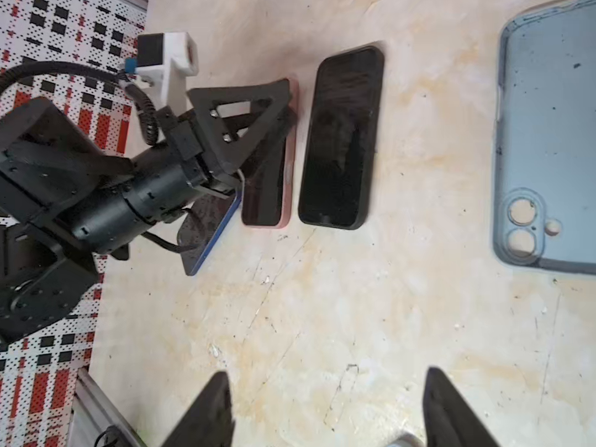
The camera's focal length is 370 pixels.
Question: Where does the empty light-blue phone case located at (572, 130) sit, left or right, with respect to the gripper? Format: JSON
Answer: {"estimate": "right"}

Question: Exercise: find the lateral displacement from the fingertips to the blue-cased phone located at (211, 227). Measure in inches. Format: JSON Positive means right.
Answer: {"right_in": -5.1}

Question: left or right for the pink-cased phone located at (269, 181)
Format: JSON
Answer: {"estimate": "left"}

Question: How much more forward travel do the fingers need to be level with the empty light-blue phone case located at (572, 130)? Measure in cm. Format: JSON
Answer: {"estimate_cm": 14.1}

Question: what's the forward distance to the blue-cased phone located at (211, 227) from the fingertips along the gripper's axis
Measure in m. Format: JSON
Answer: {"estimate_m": 0.323}

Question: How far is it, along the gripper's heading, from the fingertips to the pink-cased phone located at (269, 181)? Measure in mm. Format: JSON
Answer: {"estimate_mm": 286}

